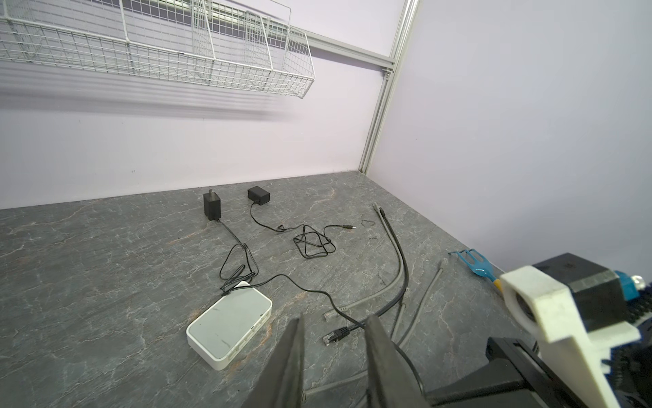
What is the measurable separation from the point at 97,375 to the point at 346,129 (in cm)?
83.9

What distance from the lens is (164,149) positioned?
1.835ft

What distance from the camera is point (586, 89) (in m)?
0.52

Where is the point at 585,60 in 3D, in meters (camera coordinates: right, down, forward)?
(0.575, -0.295, 0.515)

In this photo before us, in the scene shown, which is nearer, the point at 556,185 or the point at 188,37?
the point at 188,37

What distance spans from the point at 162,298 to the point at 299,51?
0.62m

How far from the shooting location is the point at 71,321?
0.30 meters

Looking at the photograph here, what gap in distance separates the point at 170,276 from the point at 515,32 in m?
0.94

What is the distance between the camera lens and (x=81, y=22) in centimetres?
39.6

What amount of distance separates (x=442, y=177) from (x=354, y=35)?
0.52 meters

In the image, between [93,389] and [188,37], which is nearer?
[93,389]

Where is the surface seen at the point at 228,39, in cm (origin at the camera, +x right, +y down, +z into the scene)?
(-23.4, -34.5, 52.6)

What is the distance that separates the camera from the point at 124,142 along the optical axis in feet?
1.67

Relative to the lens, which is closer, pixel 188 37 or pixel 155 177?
pixel 188 37

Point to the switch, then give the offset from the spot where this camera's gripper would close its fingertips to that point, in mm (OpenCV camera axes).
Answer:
(229, 321), offset (-143, 111, 234)

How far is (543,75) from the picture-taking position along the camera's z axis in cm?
57.0

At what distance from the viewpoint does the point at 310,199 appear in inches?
27.49

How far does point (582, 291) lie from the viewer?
12.5 cm
